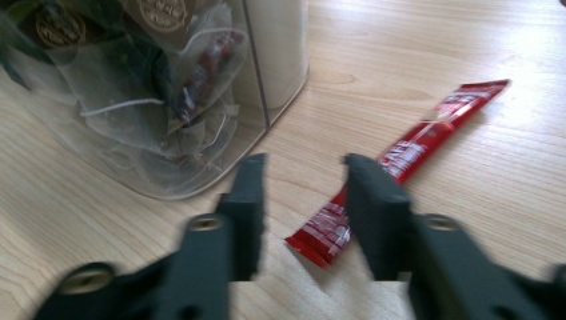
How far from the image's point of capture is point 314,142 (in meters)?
0.17

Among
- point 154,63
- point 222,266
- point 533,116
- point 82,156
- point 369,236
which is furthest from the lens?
point 82,156

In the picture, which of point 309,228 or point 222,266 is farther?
point 309,228

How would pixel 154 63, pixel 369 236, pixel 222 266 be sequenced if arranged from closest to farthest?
1. pixel 222 266
2. pixel 369 236
3. pixel 154 63

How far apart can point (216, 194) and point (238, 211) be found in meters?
0.09

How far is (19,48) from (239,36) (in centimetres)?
8.0

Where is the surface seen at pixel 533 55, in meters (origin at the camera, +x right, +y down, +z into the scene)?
(0.170, -0.071, 0.195)

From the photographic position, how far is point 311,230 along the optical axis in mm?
119

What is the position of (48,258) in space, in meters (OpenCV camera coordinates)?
(-0.118, 0.050, 0.145)

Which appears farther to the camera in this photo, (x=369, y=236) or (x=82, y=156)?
(x=82, y=156)

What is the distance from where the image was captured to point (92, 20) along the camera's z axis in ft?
0.31

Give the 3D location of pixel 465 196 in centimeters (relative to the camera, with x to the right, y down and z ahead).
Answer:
(8.5, 1.7, 13.5)

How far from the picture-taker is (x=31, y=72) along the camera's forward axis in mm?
108

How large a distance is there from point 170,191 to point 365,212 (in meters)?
0.11

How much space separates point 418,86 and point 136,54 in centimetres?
16.6

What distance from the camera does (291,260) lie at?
12.6 centimetres

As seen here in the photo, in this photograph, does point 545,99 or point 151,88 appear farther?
point 545,99

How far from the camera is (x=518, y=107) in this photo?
16.6 centimetres

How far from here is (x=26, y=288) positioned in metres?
0.14

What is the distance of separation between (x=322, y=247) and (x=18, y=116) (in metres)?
0.27

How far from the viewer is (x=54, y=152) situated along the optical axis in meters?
0.20

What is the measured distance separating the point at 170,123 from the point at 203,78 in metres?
0.02

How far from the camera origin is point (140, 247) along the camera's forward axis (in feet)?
0.46
